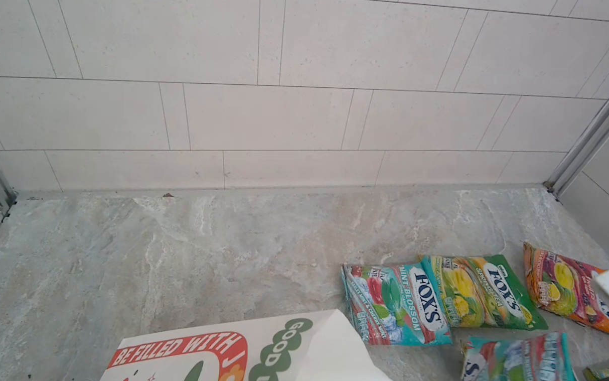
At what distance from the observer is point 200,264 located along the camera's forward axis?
53.0cm

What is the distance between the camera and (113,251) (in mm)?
527

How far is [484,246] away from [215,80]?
56.6 cm

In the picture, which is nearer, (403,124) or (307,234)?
(307,234)

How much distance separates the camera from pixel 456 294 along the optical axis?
0.52 meters

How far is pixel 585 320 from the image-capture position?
530 mm

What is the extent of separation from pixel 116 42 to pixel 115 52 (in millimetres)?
15

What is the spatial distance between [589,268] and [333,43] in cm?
57.6

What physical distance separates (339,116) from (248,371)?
0.54 m

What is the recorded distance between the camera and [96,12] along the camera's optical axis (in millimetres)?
471

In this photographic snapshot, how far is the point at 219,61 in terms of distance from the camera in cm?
54.4

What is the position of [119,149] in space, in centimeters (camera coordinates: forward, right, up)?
(60.4, -33.8, 6.7)

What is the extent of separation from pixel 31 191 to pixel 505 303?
0.85m

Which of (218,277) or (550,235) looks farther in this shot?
(550,235)

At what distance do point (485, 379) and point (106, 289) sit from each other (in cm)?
50.0

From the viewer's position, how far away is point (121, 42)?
50.1cm

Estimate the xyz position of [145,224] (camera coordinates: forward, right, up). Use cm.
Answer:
(57.5, -28.0, -5.7)

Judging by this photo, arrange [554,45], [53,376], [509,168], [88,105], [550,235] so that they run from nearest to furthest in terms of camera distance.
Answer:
[53,376]
[88,105]
[554,45]
[550,235]
[509,168]

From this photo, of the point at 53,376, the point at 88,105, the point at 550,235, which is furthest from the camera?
the point at 550,235

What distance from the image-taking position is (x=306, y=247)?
584mm

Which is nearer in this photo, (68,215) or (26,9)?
(26,9)

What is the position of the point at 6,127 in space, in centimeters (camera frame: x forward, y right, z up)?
(54.0, -48.8, 9.6)

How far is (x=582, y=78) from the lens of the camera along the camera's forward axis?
2.237 ft
